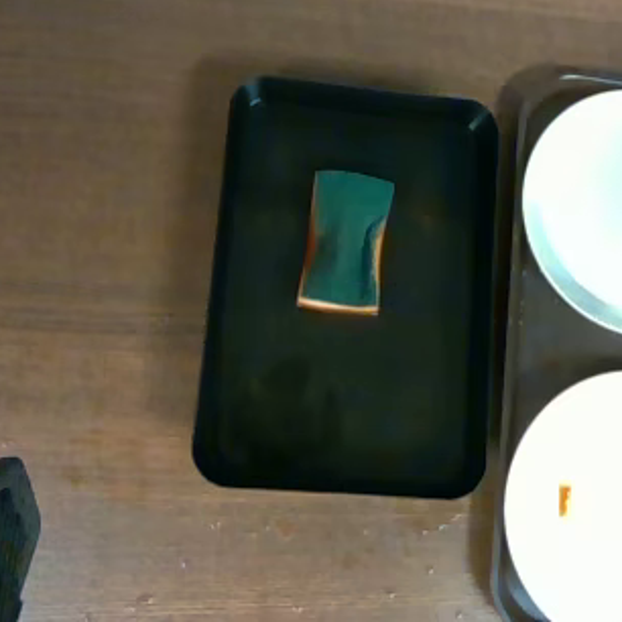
Which one could be packed into the other's tight-fitting case, the sponge or the black tray @ (x=344, y=409)?
Answer: the sponge
Would it be wrong to call the black tray @ (x=344, y=409) the smaller one compared with the sponge?
Answer: yes
